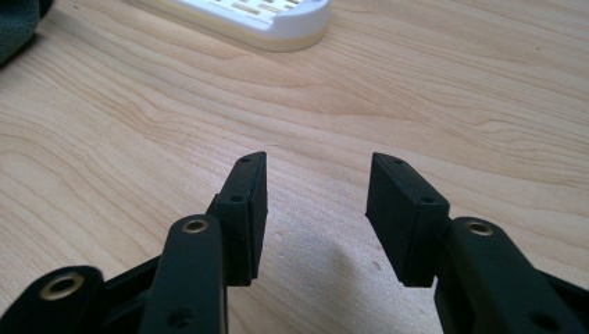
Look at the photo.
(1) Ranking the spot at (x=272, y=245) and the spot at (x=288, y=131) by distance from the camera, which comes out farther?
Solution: the spot at (x=288, y=131)
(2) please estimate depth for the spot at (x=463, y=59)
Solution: around 20.2cm
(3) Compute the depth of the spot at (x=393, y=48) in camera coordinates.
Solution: around 20.5cm
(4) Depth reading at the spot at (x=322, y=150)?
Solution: around 15.2cm
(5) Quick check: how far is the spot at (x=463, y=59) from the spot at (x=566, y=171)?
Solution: around 9.3cm
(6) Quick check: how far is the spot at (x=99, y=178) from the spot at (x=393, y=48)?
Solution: around 19.2cm
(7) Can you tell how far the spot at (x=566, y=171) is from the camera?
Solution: around 15.1cm
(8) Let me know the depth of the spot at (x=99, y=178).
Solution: around 13.9cm
